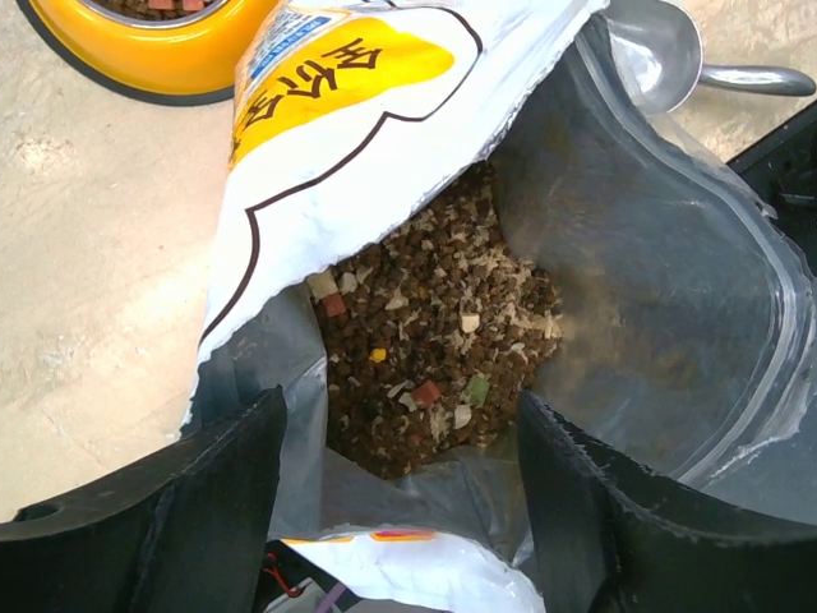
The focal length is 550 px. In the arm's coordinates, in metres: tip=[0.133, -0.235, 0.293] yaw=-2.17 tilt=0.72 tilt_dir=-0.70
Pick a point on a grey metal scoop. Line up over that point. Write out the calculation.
Grey metal scoop: at (663, 69)
Going straight down, the gripper lands at: (386, 315)
Error right in the picture ≈ 0.212 m
Error up in the picture ≈ 0.172 m
Picture right, in the arm's axes = (cos(yaw), sin(yaw)) = (cos(-2.17), sin(-2.17)) = (-0.564, -0.826)
Picture up, in the arm's axes = (-sin(yaw), cos(yaw)) = (0.826, -0.564)
Move = error right × picture right + error up × picture up = 0.212 × (-0.564, -0.826) + 0.172 × (0.826, -0.564) = (0.023, -0.272) m
New position = tip + move = (0.133, -0.235) + (0.023, -0.272) = (0.156, -0.507) m
Length of the move = √(0.023² + (-0.272)²) = 0.273 m
Lined up before moving (within 0.02 m)? 0.273 ≥ 0.02, so no
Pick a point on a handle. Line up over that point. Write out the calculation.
Handle: at (757, 79)
Going straight down, the gripper lands at: (386, 315)
Error right in the picture ≈ 0.269 m
Error up in the picture ≈ 0.159 m
Picture right, in the arm's axes = (cos(yaw), sin(yaw)) = (cos(-2.17), sin(-2.17)) = (-0.564, -0.826)
Picture up, in the arm's axes = (-sin(yaw), cos(yaw)) = (0.826, -0.564)
Move = error right × picture right + error up × picture up = 0.269 × (-0.564, -0.826) + 0.159 × (0.826, -0.564) = (-0.020, -0.312) m
New position = tip + move = (0.133, -0.235) + (-0.020, -0.312) = (0.113, -0.547) m
Length of the move = √((-0.020)² + (-0.312)²) = 0.313 m
Lined up before moving (within 0.02 m)? 0.313 ≥ 0.02, so no
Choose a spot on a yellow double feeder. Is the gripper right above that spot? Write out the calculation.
Yellow double feeder: at (164, 63)
Going straight down, the gripper lands at: (386, 315)
Error right in the picture ≈ -0.143 m
Error up in the picture ≈ 0.158 m
Picture right, in the arm's axes = (cos(yaw), sin(yaw)) = (cos(-2.17), sin(-2.17)) = (-0.564, -0.826)
Picture up, in the arm's axes = (-sin(yaw), cos(yaw)) = (0.826, -0.564)
Move = error right × picture right + error up × picture up = -0.143 × (-0.564, -0.826) + 0.158 × (0.826, -0.564) = (0.211, 0.029) m
New position = tip + move = (0.133, -0.235) + (0.211, 0.029) = (0.344, -0.206) m
Length of the move = √(0.211² + 0.029²) = 0.213 m
Lined up (within 0.02 m)? 0.213 ≥ 0.02, so no
